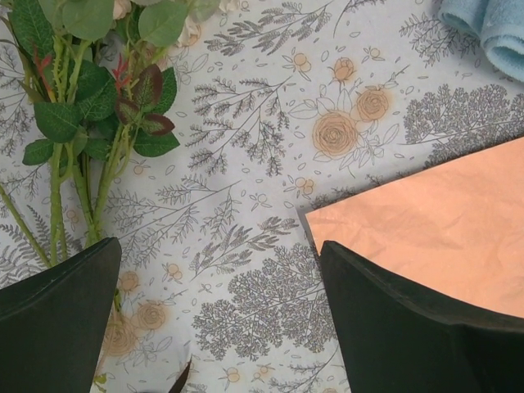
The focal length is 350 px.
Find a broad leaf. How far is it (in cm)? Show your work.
Position in the image: (57, 116)
Edges: (37, 122), (79, 122)
Size in pixels = 79 - 37 = 42 px
Real size ≈ 3.0 cm
Distance from the camera = focal length × real size / size in pixels = 350 × 3.0 / 42 = 25.0 cm
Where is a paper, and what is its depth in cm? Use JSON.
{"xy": [464, 225], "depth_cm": 30.4}
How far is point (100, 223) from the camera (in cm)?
32.8
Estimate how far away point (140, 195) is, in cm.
32.6
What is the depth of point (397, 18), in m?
0.297
